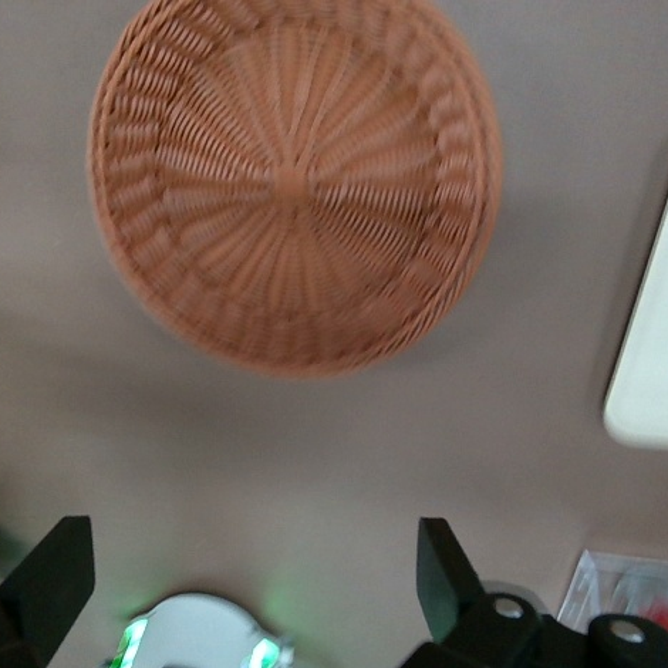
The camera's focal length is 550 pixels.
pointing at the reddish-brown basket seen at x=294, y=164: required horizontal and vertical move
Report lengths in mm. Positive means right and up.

9, 148

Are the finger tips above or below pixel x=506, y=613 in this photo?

above

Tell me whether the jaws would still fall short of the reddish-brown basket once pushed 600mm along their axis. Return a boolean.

false

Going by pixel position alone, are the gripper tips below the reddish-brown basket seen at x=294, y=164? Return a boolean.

true

